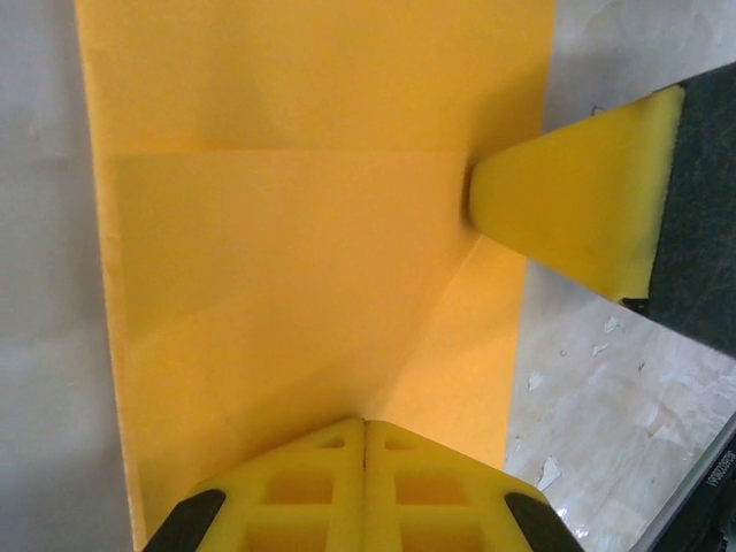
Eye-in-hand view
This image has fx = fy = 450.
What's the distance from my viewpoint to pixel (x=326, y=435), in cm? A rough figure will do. Roughly 8 centimeters.
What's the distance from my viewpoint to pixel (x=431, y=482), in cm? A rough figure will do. Roughly 7 centimeters.
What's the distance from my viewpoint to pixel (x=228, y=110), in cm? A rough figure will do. Roughly 6 centimeters.
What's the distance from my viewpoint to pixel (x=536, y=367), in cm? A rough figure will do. Roughly 13 centimeters.
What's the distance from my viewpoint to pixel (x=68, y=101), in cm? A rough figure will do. Roughly 5 centimeters.
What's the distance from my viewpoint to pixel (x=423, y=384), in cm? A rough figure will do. Roughly 10 centimeters.
